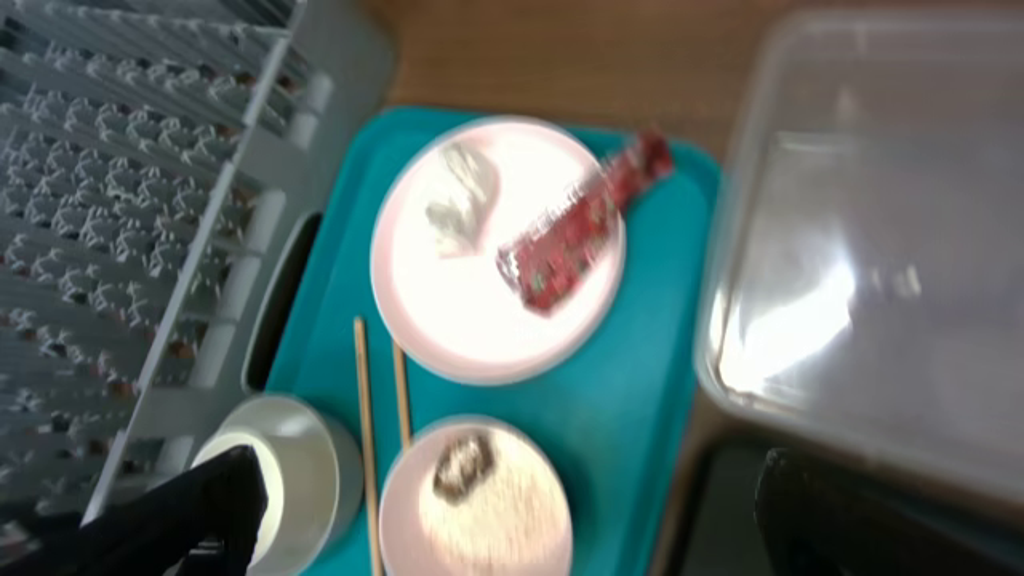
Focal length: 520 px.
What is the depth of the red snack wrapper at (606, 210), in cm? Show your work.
Physical span ≈ 13.1 cm
Endpoints: (514, 288), (671, 157)
Apparent span = sqrt((671 - 514)^2 + (288 - 157)^2) = 204 px
Distance from the camera = focal length * physical span / apparent span = 520 * 13.1 / 204 = 33.4 cm
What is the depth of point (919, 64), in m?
0.231
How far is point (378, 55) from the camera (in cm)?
43.1
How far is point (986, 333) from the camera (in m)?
0.274
